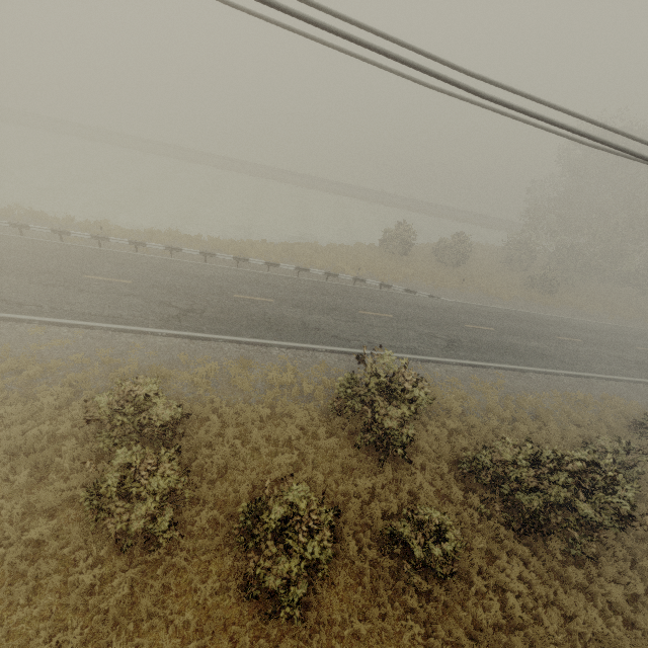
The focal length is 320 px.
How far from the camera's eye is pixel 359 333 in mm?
17906

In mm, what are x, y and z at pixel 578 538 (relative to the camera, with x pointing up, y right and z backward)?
(-6403, 7614, -9688)

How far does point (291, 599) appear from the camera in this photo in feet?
23.1

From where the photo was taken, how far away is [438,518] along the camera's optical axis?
905cm

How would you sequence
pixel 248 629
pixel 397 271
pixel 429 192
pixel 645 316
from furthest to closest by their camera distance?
pixel 429 192 > pixel 645 316 > pixel 397 271 > pixel 248 629

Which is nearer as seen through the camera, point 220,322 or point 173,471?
point 173,471

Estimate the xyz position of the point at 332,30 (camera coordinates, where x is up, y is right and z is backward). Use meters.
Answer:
(3.65, 0.11, -4.04)

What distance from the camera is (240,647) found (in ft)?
24.0

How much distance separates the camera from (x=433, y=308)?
22.5 metres

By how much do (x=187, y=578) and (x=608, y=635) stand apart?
11423 mm

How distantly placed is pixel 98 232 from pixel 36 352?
11.7 metres

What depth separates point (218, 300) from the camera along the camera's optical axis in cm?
1742

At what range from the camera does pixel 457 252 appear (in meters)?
29.6

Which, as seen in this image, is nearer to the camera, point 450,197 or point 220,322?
point 220,322

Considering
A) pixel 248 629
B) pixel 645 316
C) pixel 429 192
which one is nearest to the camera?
pixel 248 629

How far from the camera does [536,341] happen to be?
21.7m

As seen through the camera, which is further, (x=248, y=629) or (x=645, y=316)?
(x=645, y=316)
